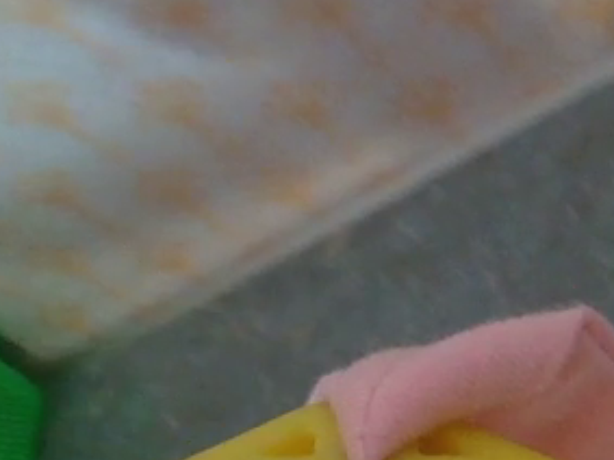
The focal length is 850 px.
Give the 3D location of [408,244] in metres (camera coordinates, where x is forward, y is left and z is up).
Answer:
(0.616, -0.074, -0.009)

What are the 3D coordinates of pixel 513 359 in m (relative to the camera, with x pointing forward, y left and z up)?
(0.089, -0.022, -0.013)

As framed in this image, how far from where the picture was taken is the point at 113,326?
83.2 centimetres

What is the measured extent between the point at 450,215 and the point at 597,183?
11.3 cm

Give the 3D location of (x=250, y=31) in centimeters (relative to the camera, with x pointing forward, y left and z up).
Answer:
(56.7, 3.8, 13.4)

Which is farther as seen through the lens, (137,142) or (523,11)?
(137,142)

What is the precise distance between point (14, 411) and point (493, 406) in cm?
77.9

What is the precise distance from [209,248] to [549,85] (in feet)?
1.08

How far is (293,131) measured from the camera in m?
0.64

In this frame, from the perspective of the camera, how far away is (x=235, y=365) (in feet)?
2.26

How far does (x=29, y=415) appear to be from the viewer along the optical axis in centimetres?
81.9

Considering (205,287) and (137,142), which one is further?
(205,287)

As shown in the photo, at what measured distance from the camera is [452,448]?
0.269 feet

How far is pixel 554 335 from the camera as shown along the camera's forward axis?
9.1 centimetres

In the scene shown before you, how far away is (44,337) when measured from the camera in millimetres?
866

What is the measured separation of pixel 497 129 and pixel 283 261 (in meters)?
0.21

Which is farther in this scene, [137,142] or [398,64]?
[137,142]

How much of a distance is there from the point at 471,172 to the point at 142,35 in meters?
0.25

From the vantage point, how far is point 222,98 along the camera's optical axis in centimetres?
61.5

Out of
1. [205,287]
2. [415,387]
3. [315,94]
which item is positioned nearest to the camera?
[415,387]

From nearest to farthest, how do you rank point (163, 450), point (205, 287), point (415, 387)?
point (415, 387) → point (163, 450) → point (205, 287)

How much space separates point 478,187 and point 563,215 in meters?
0.08

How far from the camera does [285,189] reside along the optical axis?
2.282ft
